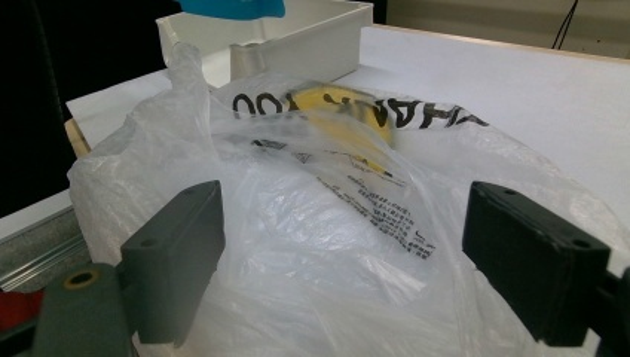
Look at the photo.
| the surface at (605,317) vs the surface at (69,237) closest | The surface at (605,317). |
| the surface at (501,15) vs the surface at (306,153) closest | The surface at (306,153). |
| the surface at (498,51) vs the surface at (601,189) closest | The surface at (601,189). |
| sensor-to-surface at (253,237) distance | 23 centimeters. |
